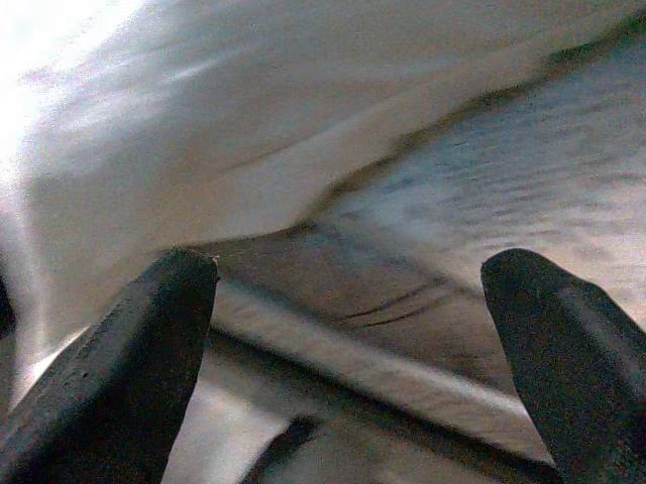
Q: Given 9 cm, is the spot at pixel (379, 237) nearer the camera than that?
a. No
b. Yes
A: a.
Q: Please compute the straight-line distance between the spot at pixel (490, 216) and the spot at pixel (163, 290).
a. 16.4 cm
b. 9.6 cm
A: a.
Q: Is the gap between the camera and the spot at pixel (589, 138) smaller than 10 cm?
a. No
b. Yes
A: a.
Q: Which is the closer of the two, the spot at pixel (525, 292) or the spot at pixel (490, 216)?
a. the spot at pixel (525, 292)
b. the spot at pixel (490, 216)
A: a.
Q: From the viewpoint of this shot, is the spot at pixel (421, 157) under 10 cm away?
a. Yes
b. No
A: b.
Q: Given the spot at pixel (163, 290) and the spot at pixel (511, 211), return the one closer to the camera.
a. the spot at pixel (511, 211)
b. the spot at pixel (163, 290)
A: b.
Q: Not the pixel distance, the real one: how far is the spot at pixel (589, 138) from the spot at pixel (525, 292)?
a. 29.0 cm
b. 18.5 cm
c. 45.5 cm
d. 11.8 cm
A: b.
